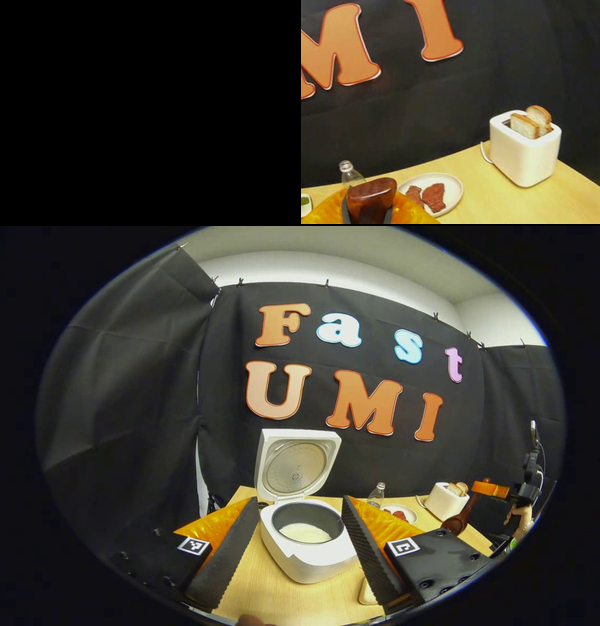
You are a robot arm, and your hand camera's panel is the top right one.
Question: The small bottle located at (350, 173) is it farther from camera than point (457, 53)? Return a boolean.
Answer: False

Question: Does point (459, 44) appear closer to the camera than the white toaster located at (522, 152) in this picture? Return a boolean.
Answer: False

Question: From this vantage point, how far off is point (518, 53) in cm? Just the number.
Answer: 86.6

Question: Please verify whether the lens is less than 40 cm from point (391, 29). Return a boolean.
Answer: False

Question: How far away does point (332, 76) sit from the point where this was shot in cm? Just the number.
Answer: 63.8

